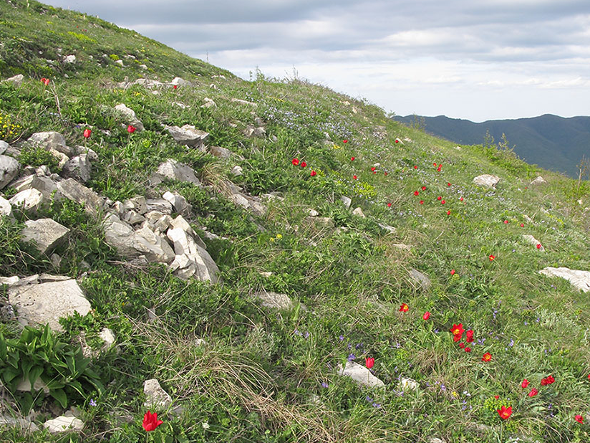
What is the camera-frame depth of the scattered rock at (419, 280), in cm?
535.2
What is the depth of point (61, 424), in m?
2.525
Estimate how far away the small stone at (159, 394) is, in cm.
288.3
